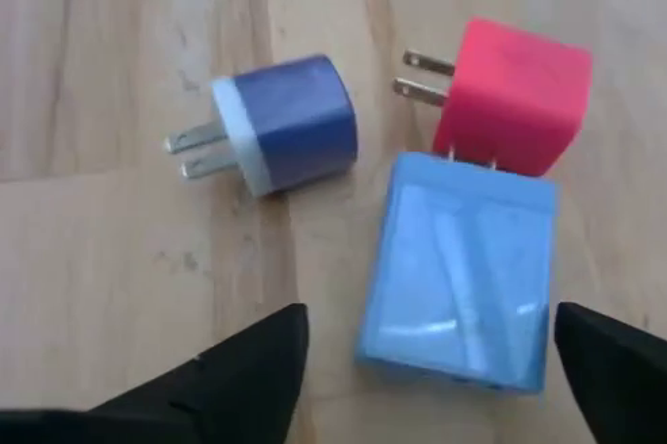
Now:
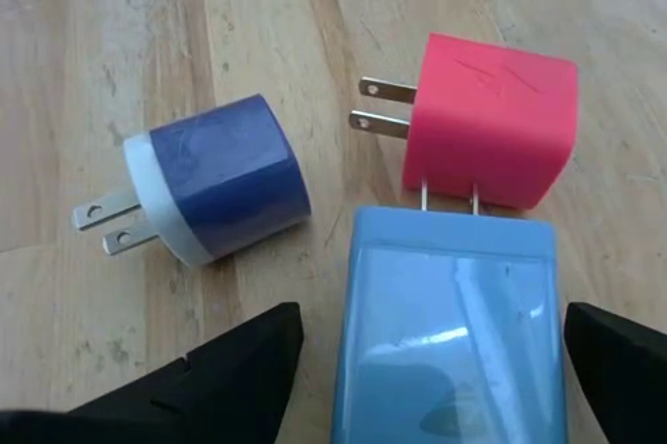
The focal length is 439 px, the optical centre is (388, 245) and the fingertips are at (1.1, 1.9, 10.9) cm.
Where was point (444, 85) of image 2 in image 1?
[479, 63]
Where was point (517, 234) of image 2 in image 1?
[527, 188]
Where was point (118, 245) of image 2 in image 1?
[193, 172]
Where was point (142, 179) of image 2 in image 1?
[229, 114]
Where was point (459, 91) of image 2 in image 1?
[490, 70]
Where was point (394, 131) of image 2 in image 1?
[430, 99]
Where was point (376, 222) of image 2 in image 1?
[412, 166]
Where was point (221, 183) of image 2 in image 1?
[293, 123]
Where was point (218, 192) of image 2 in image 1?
[291, 131]
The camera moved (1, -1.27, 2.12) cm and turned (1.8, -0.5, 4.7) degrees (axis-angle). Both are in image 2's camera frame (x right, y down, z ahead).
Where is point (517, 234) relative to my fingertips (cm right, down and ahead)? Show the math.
Match in image 1: (527, 188)
Lens distortion: small
With the camera's turn undone = (527, 188) rotated by (-1.8, 0.5, -4.7) degrees = (526, 190)
Shift in y = 190 - 234 = -44 px
Pixels from centre = 190 - 245 = -55 px
Depth = (focal length * move down - pixels from centre * move ahead) / shift = (439 * (-1.27) - (-55) * 2.12) / (-44) = (-557.53 - (-116.6)) / (-44) = -440.93 / (-44) = 10.0 cm
Right of the camera = (x - centre x) * depth / focal length = (517 - 388) * 10.0 / 439 = 2.9 cm
Down from the camera = (y - centre y) * depth / focal length = (234 - 245) * 10.0 / 439 = -0.3 cm
From the fingertips = (right, down, depth) - fingertips = (2.9, -0.3, 10.0) - (1.1, 1.9, 10.9) = (1.8, -2.2, -0.9) cm
Would closing now pinch that exact spot? no
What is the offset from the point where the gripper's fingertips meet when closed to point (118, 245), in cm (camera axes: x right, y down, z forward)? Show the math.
Match in image 1: (193, 172)
Lens distortion: small
With the camera's turn undone = (193, 172) rotated by (-1.8, 0.5, -4.7) degrees = (194, 202)
Shift in x = 194 - 118 = 76 px
Pixels from centre = 194 - 388 = -194 px
Depth = (focal length * move right - pixels from centre * move ahead) / shift = (439 * 1 - (-194) * 2.12) / 76 = (439 - (-411.28)) / 76 = 850.28 / 76 = 11.2 cm
Right of the camera = (x - centre x) * depth / focal length = (118 - 388) * 11.2 / 439 = -6.9 cm
Down from the camera = (y - centre y) * depth / focal length = (245 - 245) * 11.2 / 439 = 0.0 cm
From the fingertips = (right, down, depth) - fingertips = (-6.9, 0.0, 11.2) - (1.1, 1.9, 10.9) = (-8.0, -1.9, 0.3) cm
Would closing now pinch that exact spot? no
